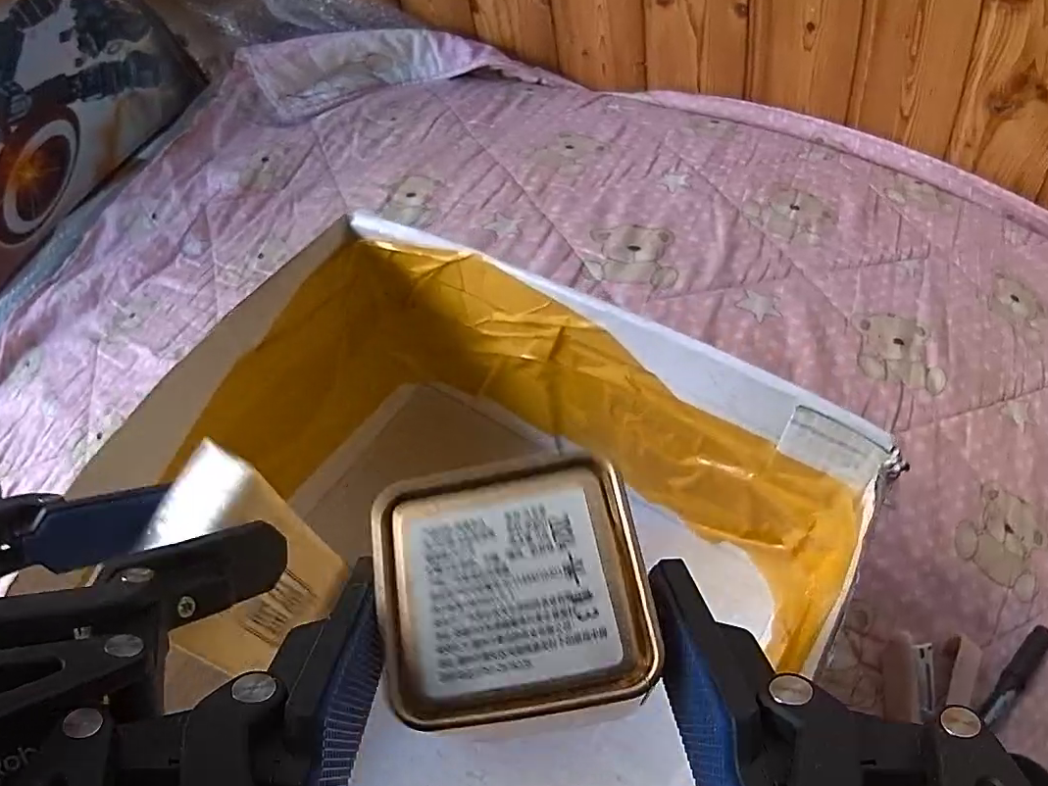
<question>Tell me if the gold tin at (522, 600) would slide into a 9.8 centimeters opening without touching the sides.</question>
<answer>yes</answer>
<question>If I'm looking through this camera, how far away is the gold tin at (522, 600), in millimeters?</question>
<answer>92 millimeters</answer>
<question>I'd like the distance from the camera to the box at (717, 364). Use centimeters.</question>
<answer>17.2 centimeters</answer>
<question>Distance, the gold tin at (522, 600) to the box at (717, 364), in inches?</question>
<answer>4.3 inches</answer>
